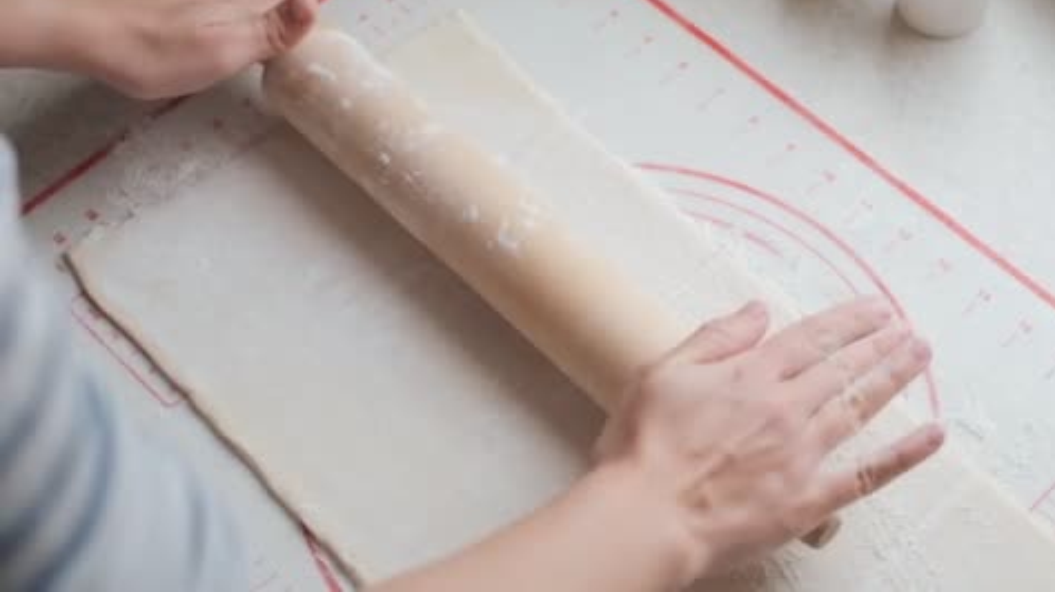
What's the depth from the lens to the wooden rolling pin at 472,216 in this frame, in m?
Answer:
roughly 1.149 metres
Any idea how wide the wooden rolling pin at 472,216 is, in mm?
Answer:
roughly 60 millimetres
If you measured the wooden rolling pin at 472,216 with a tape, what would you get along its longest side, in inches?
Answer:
roughly 15.5 inches
